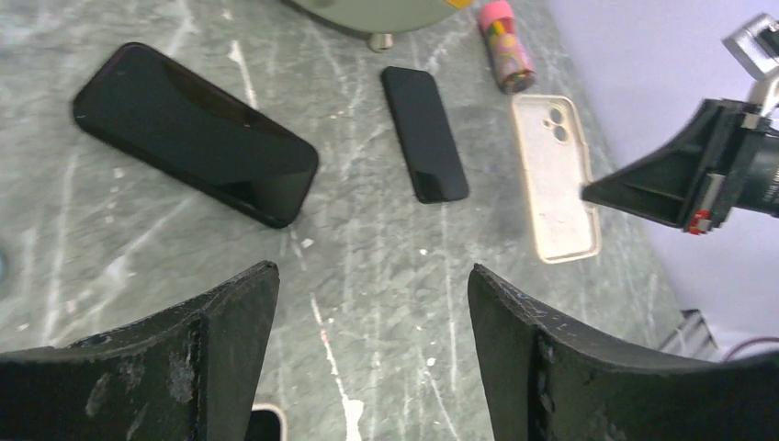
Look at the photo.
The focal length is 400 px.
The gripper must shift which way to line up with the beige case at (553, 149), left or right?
Right

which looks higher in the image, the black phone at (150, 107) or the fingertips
The black phone at (150, 107)

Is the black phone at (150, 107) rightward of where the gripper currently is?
No

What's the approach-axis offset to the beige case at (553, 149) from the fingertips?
Approximately 20.0 cm

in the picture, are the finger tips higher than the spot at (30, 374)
Yes

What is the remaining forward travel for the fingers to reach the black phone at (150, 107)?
Approximately 13.6 cm

